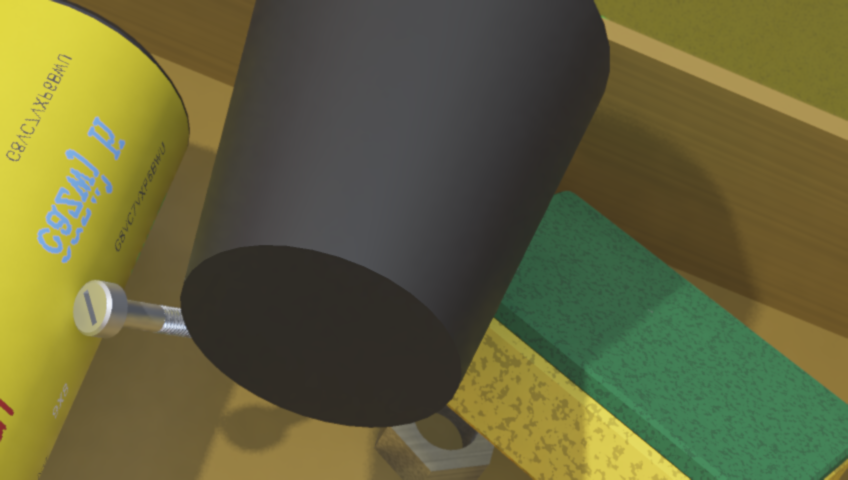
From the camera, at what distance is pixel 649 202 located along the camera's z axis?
452 mm

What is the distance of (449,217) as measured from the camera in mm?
319

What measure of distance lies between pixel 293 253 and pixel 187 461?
0.108 meters

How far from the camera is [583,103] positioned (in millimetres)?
359

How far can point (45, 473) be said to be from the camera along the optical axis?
388mm

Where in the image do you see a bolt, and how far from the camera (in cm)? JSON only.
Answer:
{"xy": [114, 312], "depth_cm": 34.6}

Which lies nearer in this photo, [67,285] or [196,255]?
[196,255]

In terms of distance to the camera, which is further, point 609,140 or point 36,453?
point 609,140

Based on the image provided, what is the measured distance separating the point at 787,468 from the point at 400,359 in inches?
3.88

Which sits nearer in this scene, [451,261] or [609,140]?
[451,261]

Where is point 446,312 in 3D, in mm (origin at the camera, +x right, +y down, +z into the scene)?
(4, 13, 315)

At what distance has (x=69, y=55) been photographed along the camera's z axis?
1.208 ft

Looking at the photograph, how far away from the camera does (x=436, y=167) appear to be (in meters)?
0.320

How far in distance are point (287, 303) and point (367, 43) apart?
5.3 centimetres

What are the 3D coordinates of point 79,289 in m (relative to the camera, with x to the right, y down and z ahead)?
(-0.071, 0.010, 0.354)

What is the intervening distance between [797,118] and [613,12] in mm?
1191

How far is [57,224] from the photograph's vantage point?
0.351 metres

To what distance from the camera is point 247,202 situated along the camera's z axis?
12.51 inches
